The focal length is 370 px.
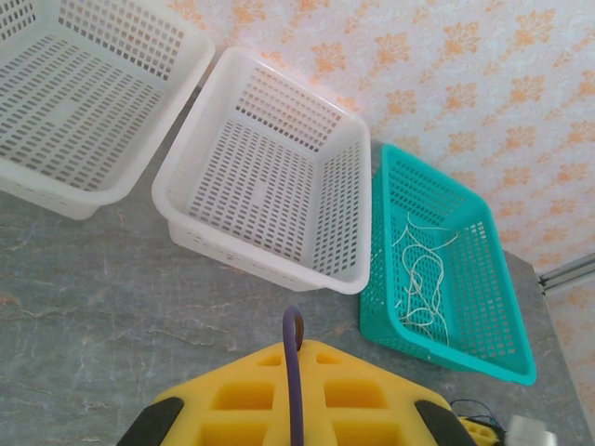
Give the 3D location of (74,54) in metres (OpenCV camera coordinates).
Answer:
(-0.312, -0.243, 0.518)

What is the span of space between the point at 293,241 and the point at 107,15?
0.417 metres

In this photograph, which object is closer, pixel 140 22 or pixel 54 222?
pixel 54 222

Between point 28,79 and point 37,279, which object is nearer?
point 37,279

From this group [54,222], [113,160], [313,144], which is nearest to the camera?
[54,222]

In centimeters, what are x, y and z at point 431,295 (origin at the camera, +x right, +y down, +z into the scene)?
(24.1, 12.5, 63.2)

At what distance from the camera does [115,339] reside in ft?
1.195

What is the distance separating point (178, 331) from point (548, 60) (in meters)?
0.624

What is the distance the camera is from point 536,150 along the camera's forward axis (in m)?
0.647

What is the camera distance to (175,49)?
53.6cm

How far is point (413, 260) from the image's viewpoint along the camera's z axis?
657 millimetres

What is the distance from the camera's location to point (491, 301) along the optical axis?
23.19 inches

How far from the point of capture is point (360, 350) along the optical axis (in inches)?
19.90

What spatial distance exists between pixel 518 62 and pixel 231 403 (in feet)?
2.094

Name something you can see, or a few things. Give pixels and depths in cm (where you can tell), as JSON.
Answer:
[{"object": "teal basket", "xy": [479, 279], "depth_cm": 62.4}, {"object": "purple cable", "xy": [294, 321]}]

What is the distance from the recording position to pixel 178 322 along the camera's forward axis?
1.323ft

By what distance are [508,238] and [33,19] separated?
96.6cm

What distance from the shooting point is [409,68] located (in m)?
0.561
